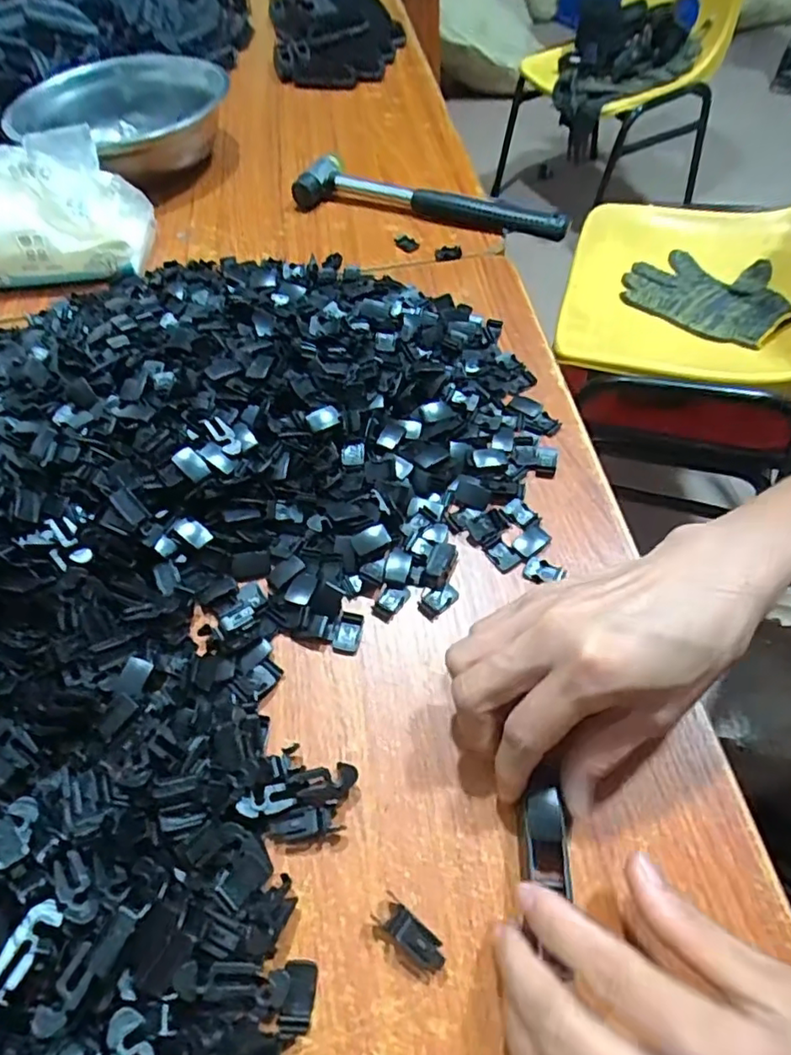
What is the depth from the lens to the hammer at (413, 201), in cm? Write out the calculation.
Opposite edges: (292, 184), (567, 217)
Real span parallel to the image plane ≈ 23.1 cm
Apparent span = √((567 − 292)² + (217 − 184)²) = 277 px
Focal length ≈ 590 px
Distance from the camera = focal length × real span ÷ apparent span = 590 × 23.1 ÷ 277 = 49.2 cm
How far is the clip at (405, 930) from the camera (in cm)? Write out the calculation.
Opposite edges: (381, 913), (440, 971)
Real span parallel to the image plane ≈ 3.1 cm
Apparent span = √((440 − 381)² + (971 − 913)²) = 83 px
Distance from the camera = focal length × real span ÷ apparent span = 590 × 3.1 ÷ 83 = 22.0 cm
